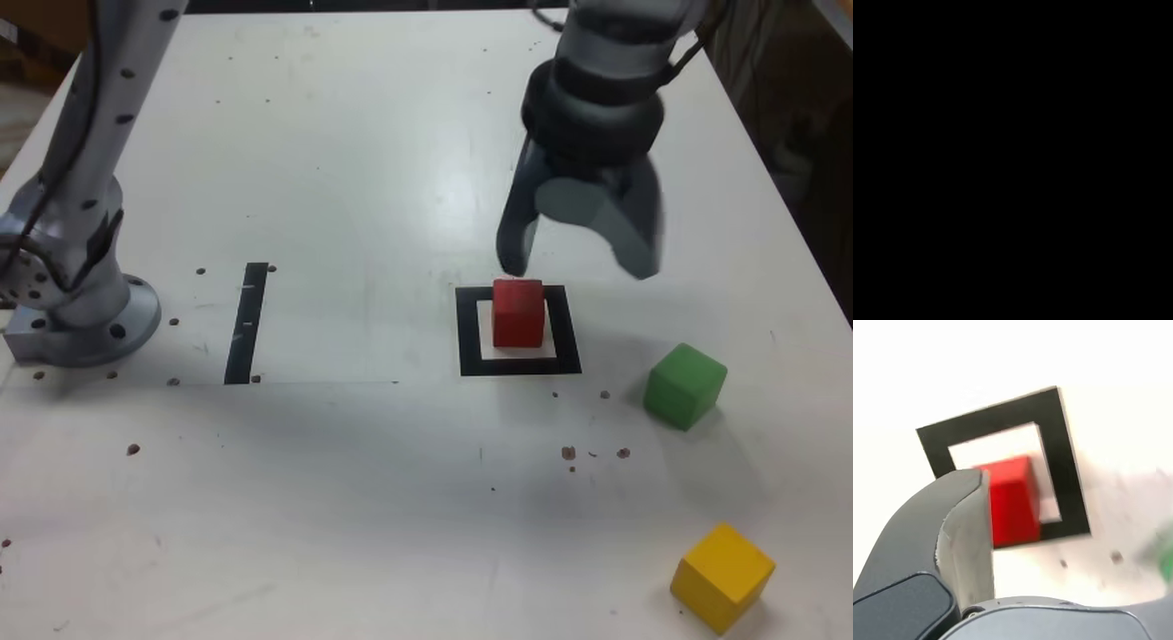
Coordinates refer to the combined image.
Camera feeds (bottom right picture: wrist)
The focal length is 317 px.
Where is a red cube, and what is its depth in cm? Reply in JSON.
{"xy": [1011, 499], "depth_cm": 18.2}
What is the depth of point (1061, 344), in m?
0.176
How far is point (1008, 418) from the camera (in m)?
0.200
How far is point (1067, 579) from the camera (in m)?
0.247
